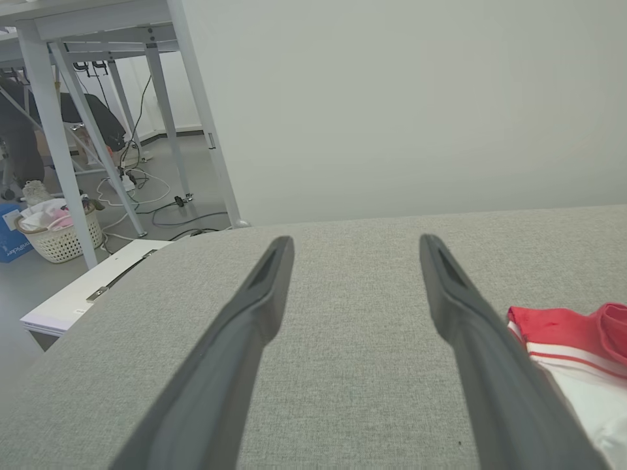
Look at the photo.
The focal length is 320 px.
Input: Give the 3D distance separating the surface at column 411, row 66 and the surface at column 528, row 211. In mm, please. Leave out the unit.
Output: 320
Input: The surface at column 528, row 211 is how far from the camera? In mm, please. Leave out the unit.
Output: 427
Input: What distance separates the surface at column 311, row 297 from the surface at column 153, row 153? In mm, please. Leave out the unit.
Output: 2755
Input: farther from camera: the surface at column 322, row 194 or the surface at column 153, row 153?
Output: surface at column 153, row 153
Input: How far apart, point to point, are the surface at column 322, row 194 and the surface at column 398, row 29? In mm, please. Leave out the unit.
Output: 349
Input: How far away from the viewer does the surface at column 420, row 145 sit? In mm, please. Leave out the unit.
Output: 613
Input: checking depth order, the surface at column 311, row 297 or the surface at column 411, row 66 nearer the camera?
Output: surface at column 311, row 297
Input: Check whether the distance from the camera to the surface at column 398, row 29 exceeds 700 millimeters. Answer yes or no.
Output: No.
